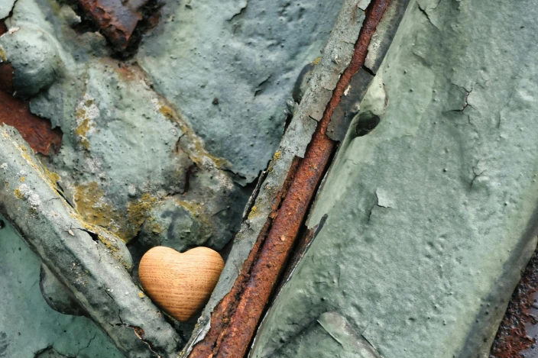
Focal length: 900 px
From the lens, the wooden heart at <179, 278> is about 42.6 cm away.
The wooden heart at <179, 278> is approximately 3.8 cm in width.
